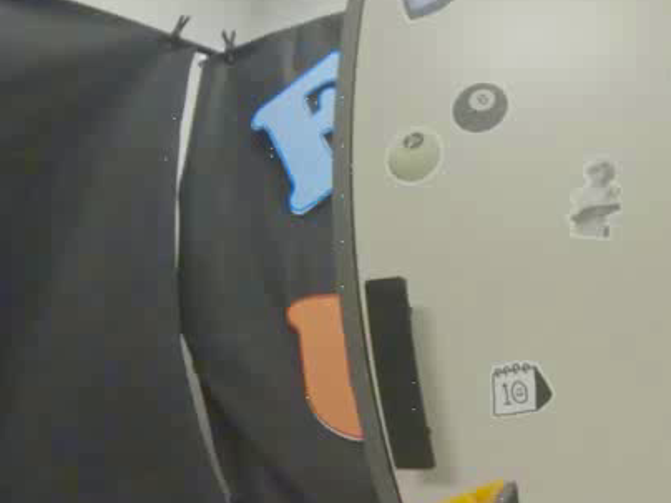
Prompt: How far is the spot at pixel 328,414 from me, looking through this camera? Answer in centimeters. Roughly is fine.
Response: Close to 116 cm.

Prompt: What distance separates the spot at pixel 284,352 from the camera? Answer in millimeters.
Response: It's 1233 mm away.

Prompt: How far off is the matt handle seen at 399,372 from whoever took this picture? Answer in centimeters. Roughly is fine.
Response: That's 36 cm.

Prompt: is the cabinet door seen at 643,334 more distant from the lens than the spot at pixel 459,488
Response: nope

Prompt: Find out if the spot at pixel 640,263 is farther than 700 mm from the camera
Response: nope

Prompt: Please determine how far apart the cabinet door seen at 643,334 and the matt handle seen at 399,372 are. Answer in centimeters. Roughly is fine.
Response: I get 16 cm.

